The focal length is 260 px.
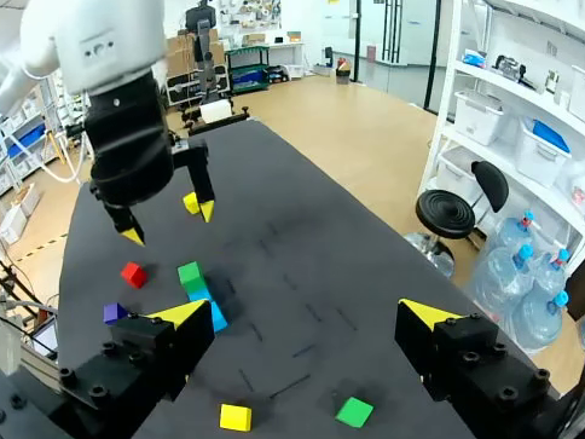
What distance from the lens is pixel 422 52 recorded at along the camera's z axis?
2475mm

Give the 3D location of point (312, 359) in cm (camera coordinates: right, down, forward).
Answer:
(2.3, 18.3, 29.6)

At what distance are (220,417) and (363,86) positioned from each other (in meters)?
4.326

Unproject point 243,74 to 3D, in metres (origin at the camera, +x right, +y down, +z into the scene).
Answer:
(-0.778, -2.176, 3.367)

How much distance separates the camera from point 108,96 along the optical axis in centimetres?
14.4

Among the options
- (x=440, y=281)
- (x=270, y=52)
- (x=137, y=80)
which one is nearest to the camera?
(x=137, y=80)

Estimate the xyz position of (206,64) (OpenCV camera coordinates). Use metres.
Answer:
(-0.912, -1.557, 2.149)

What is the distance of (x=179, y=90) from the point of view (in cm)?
306.3

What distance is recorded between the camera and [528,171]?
82.1 centimetres

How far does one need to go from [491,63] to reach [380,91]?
2820 mm

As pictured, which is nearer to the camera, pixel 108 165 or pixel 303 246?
pixel 108 165

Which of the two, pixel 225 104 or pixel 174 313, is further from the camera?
pixel 225 104

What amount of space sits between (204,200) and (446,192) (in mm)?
1199

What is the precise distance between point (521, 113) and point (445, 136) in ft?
1.900

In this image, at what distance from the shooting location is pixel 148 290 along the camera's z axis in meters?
0.378

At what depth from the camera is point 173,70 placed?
9.538ft

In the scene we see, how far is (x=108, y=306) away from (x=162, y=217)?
242 millimetres

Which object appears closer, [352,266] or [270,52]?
[352,266]

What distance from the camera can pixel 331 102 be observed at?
306.1 centimetres

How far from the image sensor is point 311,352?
0.999ft

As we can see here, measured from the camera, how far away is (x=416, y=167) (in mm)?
1926

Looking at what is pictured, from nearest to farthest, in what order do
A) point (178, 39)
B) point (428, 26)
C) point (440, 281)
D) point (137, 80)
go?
1. point (137, 80)
2. point (440, 281)
3. point (428, 26)
4. point (178, 39)

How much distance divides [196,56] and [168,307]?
2.686 meters
